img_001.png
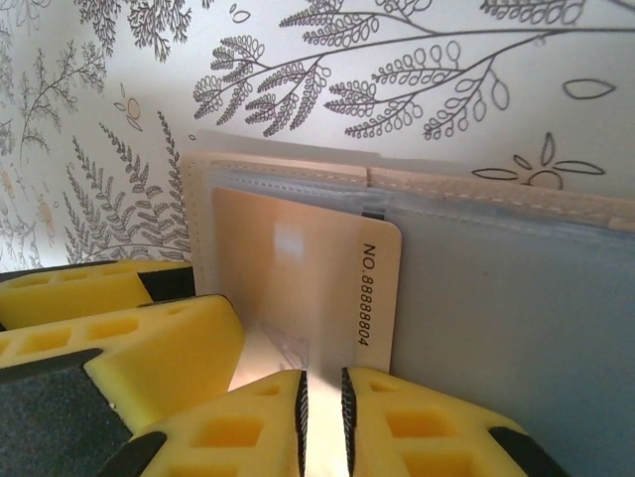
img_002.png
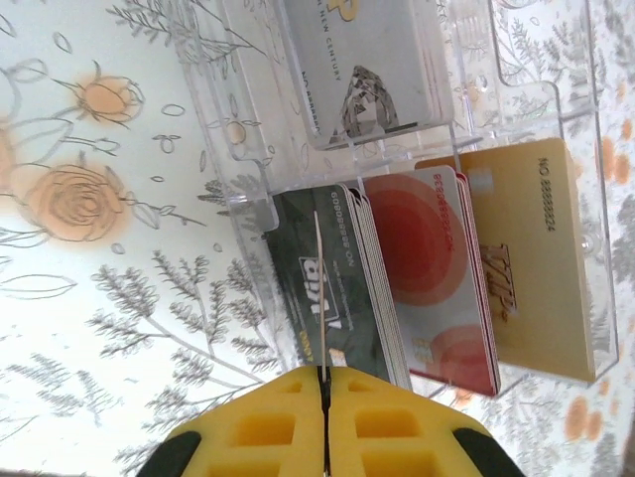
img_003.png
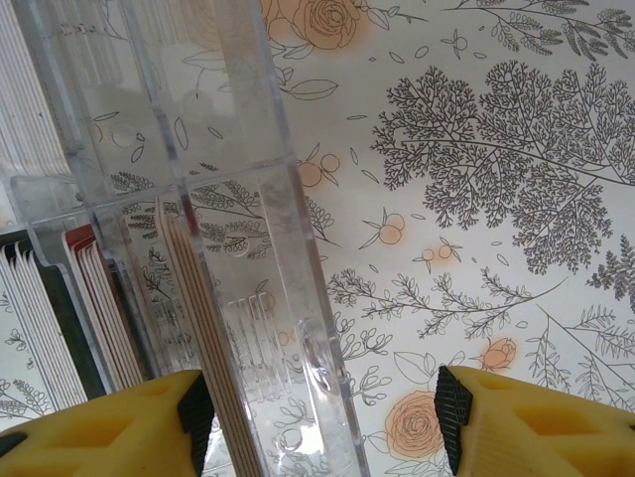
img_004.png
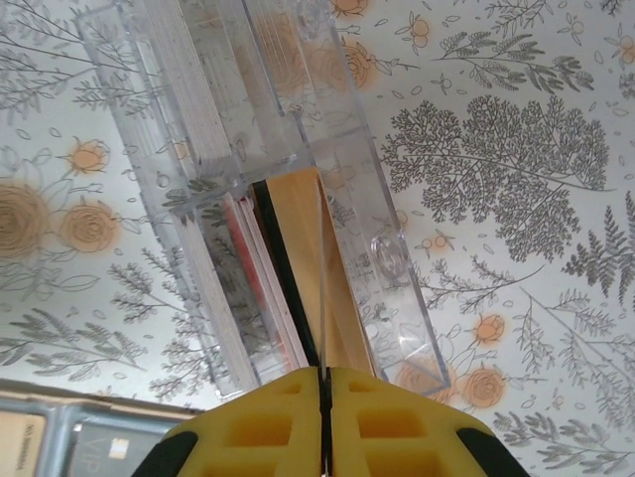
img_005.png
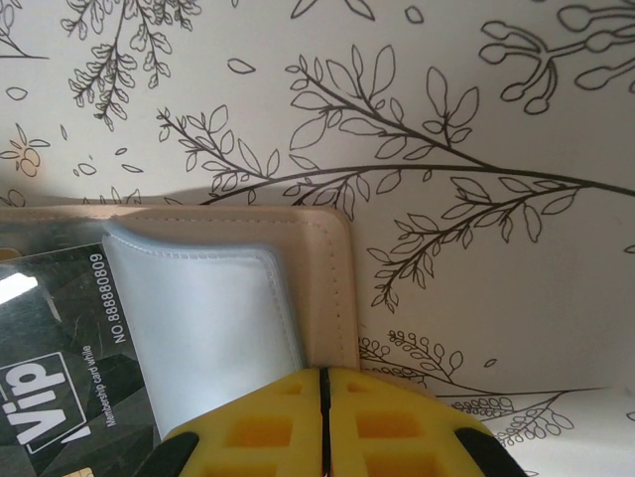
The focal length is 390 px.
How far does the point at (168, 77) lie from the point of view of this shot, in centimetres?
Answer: Approximately 7.8 cm.
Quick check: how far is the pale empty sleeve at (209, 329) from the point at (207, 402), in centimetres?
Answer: Approximately 2.5 cm.
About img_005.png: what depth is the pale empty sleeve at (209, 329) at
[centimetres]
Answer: Approximately 9.1 cm.
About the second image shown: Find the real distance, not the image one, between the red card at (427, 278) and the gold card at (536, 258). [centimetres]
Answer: Approximately 3.8 cm.
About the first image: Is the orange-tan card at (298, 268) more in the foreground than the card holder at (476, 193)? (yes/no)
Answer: No.
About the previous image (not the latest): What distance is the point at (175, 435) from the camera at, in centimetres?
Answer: Approximately 6.2 cm.
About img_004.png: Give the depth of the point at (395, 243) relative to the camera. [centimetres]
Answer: Approximately 23.8 cm.
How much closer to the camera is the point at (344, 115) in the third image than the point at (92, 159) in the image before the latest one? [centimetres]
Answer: 3.9 cm.
